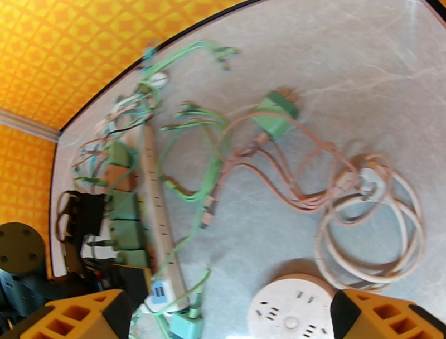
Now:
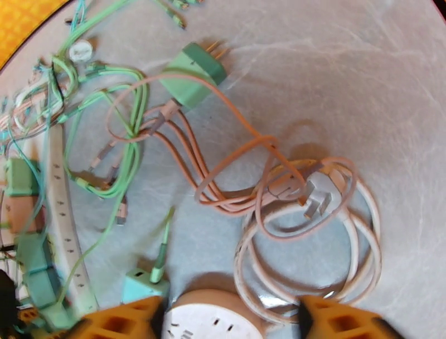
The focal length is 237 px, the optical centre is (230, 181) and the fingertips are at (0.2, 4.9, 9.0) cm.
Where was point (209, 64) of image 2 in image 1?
[287, 105]
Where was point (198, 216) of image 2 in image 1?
[288, 215]
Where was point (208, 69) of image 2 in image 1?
[286, 109]
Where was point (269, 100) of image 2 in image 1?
[331, 128]
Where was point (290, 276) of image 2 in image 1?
[357, 256]
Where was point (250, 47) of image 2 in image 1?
[312, 91]
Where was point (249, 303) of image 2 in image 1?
[328, 277]
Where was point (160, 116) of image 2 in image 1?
[254, 145]
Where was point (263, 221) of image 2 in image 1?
[334, 209]
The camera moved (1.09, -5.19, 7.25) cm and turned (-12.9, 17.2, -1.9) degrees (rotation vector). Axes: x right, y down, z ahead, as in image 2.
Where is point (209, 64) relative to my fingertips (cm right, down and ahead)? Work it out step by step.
In image 1: (287, 105)
Lens distortion: too large to triangulate
Depth by eye ~ 16.8 cm
Right of the camera ~ -1.7 cm
Down from the camera ~ -9.2 cm
From the fingertips = (right, down, depth) - fingertips = (-1.7, -9.2, 16.8) - (0.2, 4.9, 9.0) = (-1.9, -14.1, 7.8) cm
Between the fingers? no
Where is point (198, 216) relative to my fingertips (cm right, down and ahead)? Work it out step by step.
In image 1: (288, 215)
Lens distortion: small
Corrected for the turn = (288, 215) rotated by (12.9, -17.2, 1.9) degrees = (215, 161)
Parallax in y = 161 - 216 = -55 px
Pixels from centre = 161 - 181 = -20 px
Depth = (focal length * move down - pixels from centre * move ahead) / parallax = (237 * (-5.19) - (-20) * 7.25) / (-55) = (-1230.03 - (-145)) / (-55) = -1085.03 / (-55) = 19.7 cm
Right of the camera = (x - centre x) * depth / focal length = (198 - 230) * 19.7 / 237 = -2.7 cm
Down from the camera = (y - centre y) * depth / focal length = (216 - 181) * 19.7 / 237 = 2.9 cm
From the fingertips = (right, down, depth) - fingertips = (-2.7, 2.9, 19.7) - (0.2, 4.9, 9.0) = (-2.9, -2.0, 10.7) cm
Between the fingers? no
